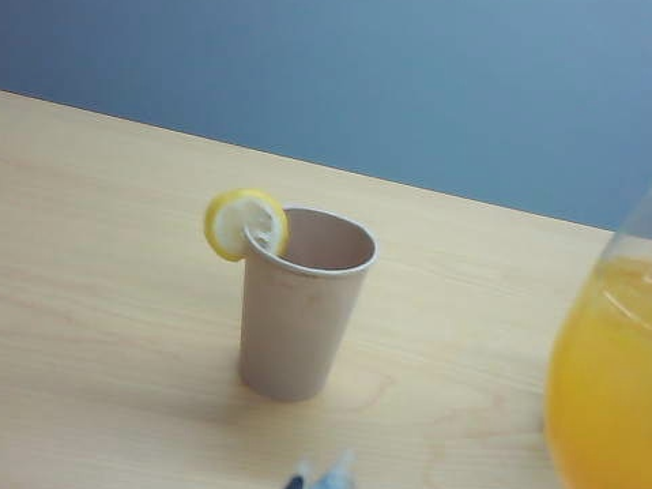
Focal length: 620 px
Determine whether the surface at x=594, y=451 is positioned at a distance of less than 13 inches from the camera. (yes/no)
yes

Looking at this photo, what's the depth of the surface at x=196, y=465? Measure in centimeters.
It's 30.6 centimeters away.

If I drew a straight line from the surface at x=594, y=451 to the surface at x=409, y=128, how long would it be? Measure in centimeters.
Best guess: 58.3 centimeters.

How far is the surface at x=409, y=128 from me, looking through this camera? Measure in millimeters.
710 millimeters or so.

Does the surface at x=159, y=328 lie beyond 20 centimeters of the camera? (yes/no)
yes

